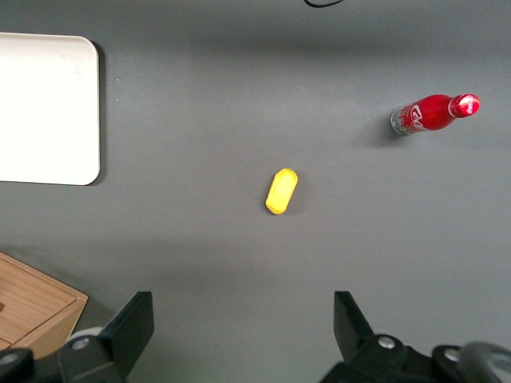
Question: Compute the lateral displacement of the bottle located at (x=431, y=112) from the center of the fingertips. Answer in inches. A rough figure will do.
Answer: Right 10 inches.

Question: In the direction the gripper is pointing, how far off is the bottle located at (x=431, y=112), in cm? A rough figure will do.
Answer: 29 centimetres.

